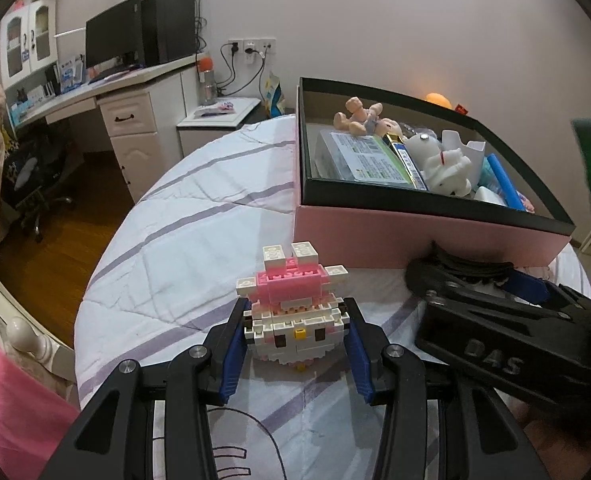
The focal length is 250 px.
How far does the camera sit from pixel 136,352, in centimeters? Roughly 9.4cm from the viewpoint.
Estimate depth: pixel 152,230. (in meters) Pixel 152,230 sits about 0.148m away.
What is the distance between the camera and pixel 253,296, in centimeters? It's 8.8cm away.
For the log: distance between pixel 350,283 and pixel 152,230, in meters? 0.133m or so.
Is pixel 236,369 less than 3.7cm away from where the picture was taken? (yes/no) no
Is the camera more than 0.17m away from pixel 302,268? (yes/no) no
